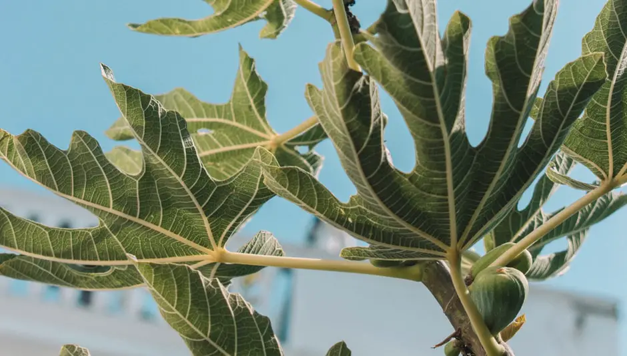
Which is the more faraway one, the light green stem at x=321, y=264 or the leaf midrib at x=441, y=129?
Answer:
light green stem
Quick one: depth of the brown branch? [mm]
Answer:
544
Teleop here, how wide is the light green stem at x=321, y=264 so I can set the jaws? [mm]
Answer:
5
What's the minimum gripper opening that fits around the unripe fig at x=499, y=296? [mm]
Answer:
36
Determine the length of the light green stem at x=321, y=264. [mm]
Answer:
129
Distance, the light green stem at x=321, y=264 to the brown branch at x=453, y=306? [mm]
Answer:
91
